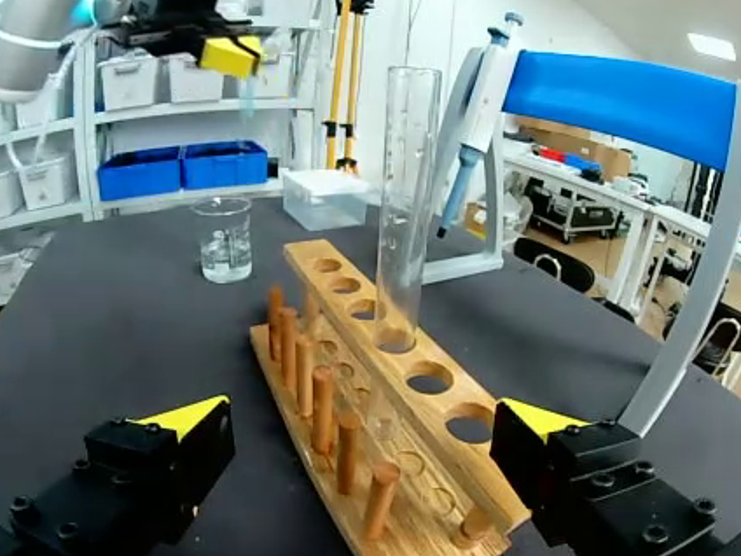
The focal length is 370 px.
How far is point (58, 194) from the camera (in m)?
1.310
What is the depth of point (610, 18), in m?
2.899
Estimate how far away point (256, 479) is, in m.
0.185
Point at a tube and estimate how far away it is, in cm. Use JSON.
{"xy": [415, 88], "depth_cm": 11.8}
